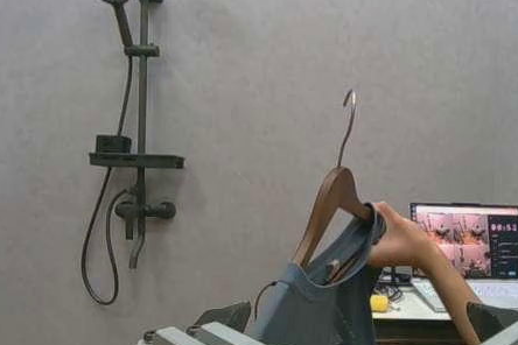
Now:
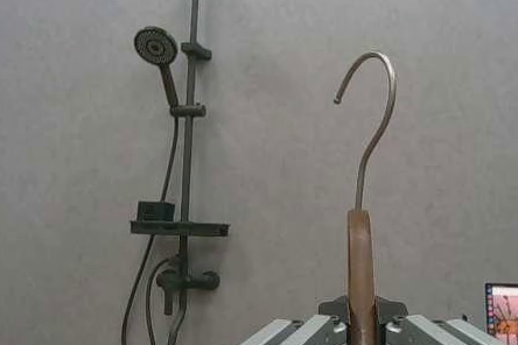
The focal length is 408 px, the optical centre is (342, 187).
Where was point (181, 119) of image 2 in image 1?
[135, 58]
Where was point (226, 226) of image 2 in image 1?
[182, 159]
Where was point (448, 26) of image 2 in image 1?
out of view
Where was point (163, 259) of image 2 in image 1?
[122, 190]
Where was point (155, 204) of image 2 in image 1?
[113, 137]
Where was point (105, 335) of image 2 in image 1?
[65, 263]
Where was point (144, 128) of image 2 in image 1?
[97, 67]
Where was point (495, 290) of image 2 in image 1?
[418, 209]
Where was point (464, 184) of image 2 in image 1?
[395, 123]
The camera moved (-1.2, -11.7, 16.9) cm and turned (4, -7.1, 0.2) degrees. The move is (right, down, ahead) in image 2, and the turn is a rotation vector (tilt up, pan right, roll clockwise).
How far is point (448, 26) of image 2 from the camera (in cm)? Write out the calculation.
Same point in image 1: out of view, so can't triangulate
Depth by eye ≈ 123.1 cm
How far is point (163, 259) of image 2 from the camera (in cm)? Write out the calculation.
Same point in image 1: (122, 190)
Lens distortion: small
With the camera's turn undone = (122, 190) rotated by (-4, 7.1, -0.2) degrees = (183, 218)
Shift in y = 218 - 259 = -41 px
Pixels from centre = 218 - 187 = 31 px
Depth = (focal length × move down - pixels from centre × move ahead) / shift = (408 × (-11.7) - 31 × 16.9) / (-41) = (-4773.6 - 523.9) / (-41) = -5297.5 / (-41) = 129.2 cm
